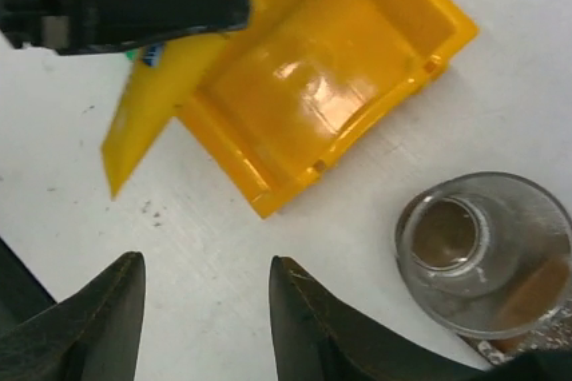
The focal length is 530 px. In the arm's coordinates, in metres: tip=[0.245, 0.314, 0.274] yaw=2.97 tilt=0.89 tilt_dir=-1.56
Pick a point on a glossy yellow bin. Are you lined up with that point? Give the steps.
Glossy yellow bin: at (353, 28)
Where the gripper would land if lowered vertically: (286, 225)
Error right in the image: about 0.051 m
Error up in the image: about 0.148 m
Image right, in the arm's axes = (cos(yaw), sin(yaw)) = (cos(2.97), sin(2.97)) = (-0.985, 0.171)
Image up, in the arm's axes = (-sin(yaw), cos(yaw)) = (-0.171, -0.985)
Move = error right * image right + error up * image up = 0.051 * (-0.985, 0.171) + 0.148 * (-0.171, -0.985) = (-0.076, -0.137) m
New position = tip + move = (0.245, 0.314) + (-0.076, -0.137) = (0.169, 0.177) m
Length of the move = sqrt((-0.076)^2 + (-0.137)^2) = 0.157 m
Lined up (within 0.02 m)? 0.157 >= 0.02, so no
